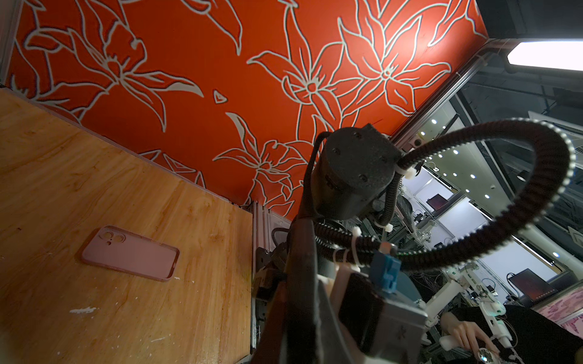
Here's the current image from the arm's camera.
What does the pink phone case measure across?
7.6 cm
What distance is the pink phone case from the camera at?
39.6 cm
